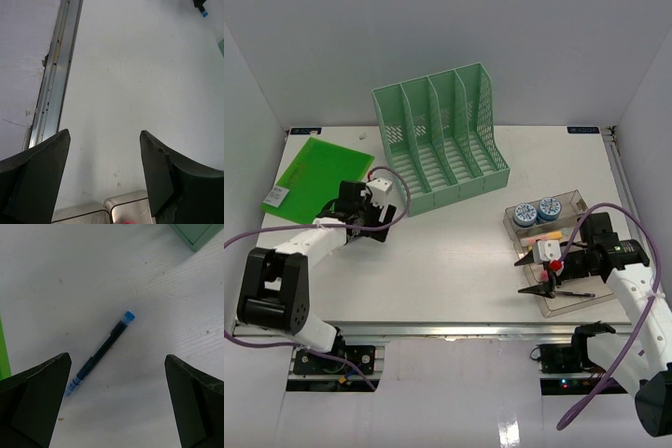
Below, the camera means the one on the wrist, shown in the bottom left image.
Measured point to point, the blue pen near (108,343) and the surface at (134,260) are 80 mm apart.
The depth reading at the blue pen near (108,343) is 179 mm.
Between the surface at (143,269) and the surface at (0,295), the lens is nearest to the surface at (143,269).
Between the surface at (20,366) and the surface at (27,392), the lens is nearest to the surface at (27,392).
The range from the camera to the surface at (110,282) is 174 mm.
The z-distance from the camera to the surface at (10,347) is 205 mm.
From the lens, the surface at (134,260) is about 166 mm away.
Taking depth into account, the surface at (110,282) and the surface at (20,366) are 135 mm apart.
